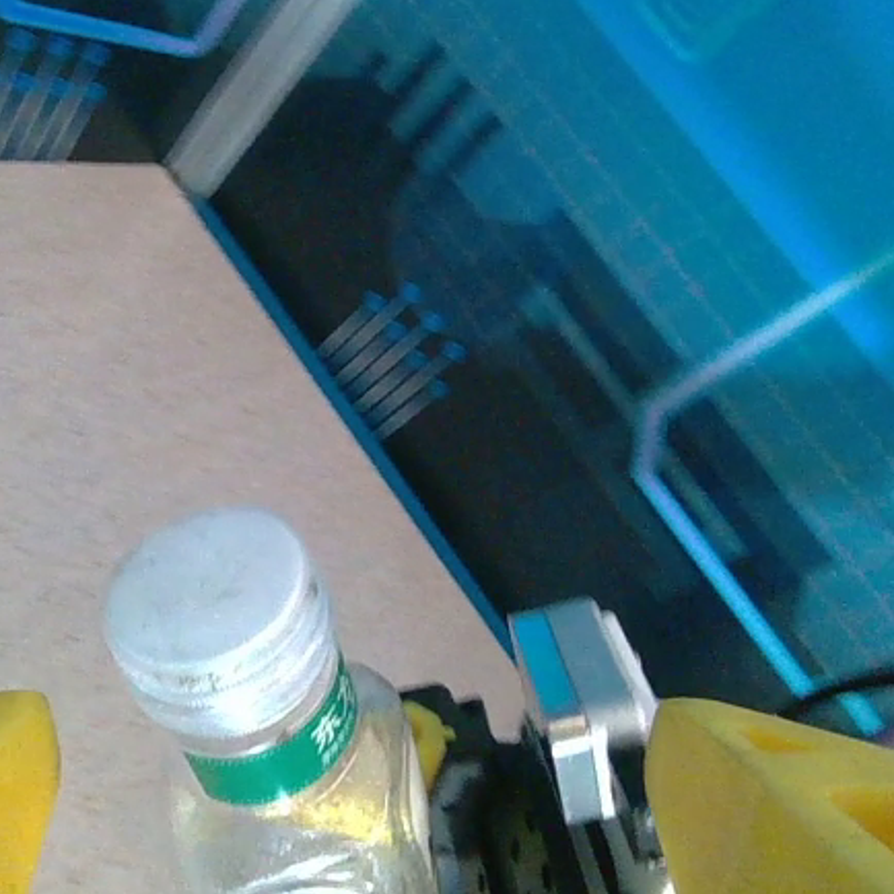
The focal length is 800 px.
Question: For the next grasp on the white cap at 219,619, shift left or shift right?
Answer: My answer: left.

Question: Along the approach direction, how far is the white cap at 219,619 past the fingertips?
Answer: Looks like 4.0 cm.

